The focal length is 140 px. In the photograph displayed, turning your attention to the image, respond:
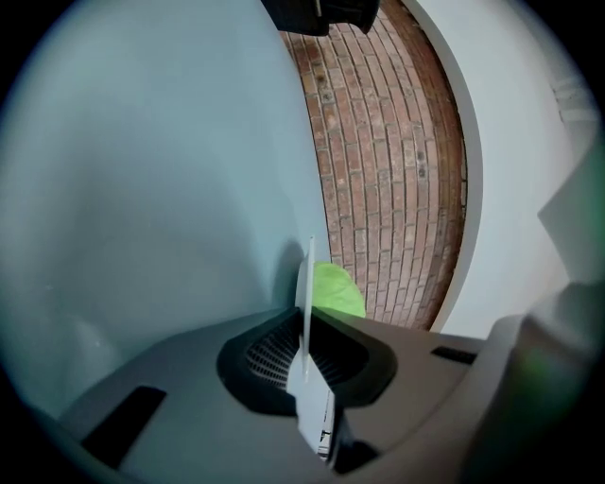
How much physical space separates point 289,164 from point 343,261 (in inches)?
21.51

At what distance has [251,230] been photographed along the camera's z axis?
0.111 metres

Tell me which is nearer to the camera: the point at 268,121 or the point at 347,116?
the point at 268,121

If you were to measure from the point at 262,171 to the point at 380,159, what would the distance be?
0.541 m

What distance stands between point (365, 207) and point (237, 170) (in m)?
0.555

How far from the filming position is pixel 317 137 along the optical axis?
0.483 metres

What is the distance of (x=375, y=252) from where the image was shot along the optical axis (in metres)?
0.609

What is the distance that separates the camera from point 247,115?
0.337 feet

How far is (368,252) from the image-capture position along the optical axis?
0.618 m

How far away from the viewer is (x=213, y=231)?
0.074 m

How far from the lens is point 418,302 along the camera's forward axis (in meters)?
0.659

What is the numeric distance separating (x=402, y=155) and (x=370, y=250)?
1.399 ft

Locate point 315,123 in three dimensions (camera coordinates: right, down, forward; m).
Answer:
(0.051, -0.455, 0.462)

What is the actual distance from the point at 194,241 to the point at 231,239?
28 mm

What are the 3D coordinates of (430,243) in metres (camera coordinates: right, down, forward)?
(0.603, 0.016, 0.535)

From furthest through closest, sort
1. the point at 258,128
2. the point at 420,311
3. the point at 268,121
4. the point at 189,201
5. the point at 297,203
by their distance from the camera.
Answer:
the point at 420,311
the point at 297,203
the point at 268,121
the point at 258,128
the point at 189,201

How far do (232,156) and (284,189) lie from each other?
0.318ft

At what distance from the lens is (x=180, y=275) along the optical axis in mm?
53

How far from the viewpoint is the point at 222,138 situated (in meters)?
0.078

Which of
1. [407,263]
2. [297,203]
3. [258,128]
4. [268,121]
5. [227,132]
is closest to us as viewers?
[227,132]

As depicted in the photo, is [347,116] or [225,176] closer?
[225,176]

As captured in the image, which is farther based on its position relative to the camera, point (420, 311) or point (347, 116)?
point (420, 311)

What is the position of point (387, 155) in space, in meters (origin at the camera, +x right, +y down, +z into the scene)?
(0.329, -0.328, 0.457)
